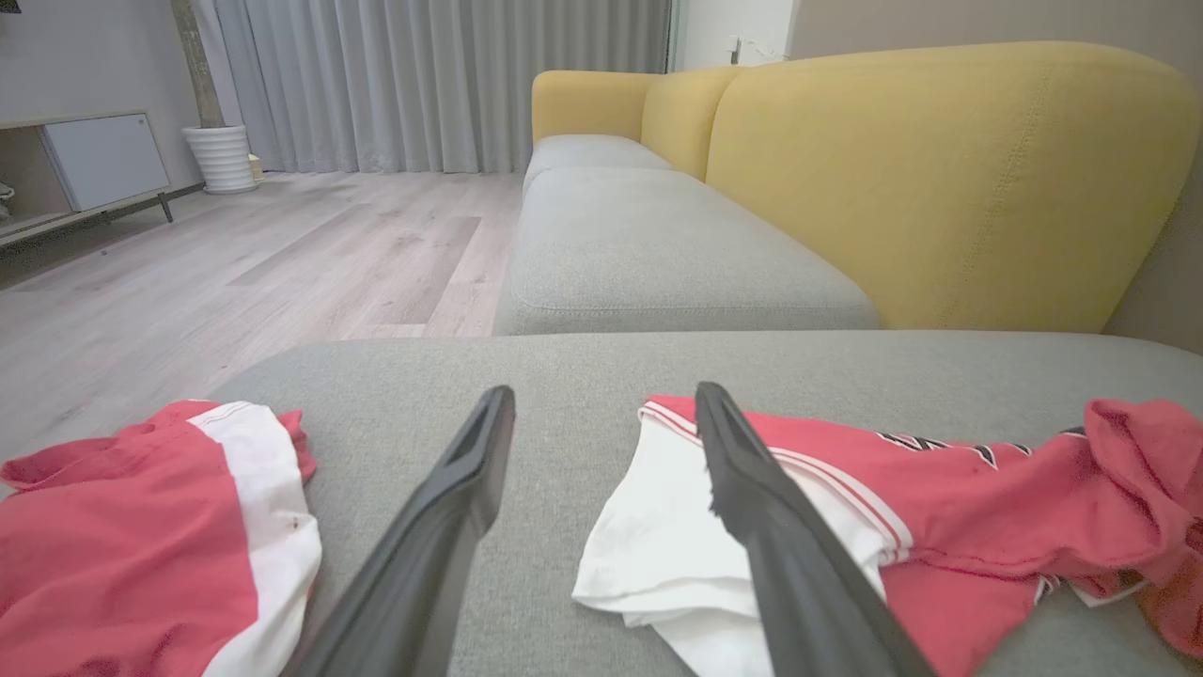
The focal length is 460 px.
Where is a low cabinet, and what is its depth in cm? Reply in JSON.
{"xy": [93, 161], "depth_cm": 170.2}
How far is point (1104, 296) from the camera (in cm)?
61.3
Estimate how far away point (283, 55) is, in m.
3.043
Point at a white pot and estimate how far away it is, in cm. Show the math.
Pixel: (221, 158)
Endpoints: (197, 163), (249, 153)
Span in the image = sqrt((249 - 197)^2 + (163 - 153)^2) = 53 px
Physical span: about 29.3 cm
Depth = focal length * physical span / span in the image = 460 * 29.3 / 53 = 254.3 cm
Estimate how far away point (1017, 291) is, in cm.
59.5
